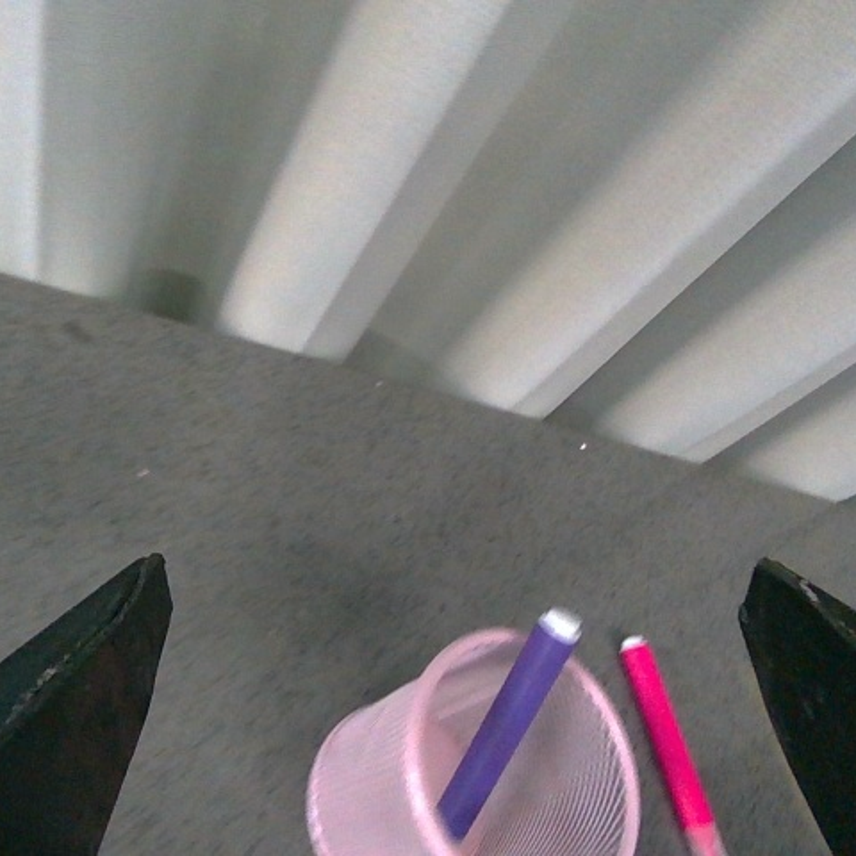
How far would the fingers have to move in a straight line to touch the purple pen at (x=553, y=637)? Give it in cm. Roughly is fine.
15 cm
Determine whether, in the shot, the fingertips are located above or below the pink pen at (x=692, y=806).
above
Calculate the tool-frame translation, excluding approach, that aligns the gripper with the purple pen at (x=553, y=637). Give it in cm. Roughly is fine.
5 cm right / 11 cm down
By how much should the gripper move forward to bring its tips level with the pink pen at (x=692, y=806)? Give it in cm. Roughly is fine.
14 cm
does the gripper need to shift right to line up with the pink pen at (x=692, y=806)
yes
